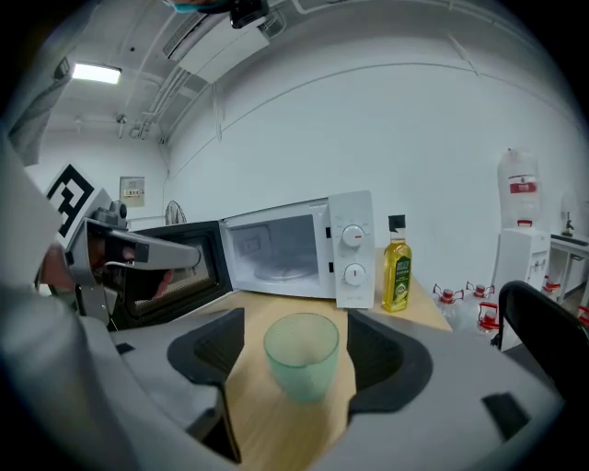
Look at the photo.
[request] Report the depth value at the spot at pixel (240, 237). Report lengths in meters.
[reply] 0.492
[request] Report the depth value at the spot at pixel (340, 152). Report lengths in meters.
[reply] 0.794
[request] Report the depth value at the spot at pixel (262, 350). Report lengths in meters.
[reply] 0.201
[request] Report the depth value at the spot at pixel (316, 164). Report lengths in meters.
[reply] 0.878
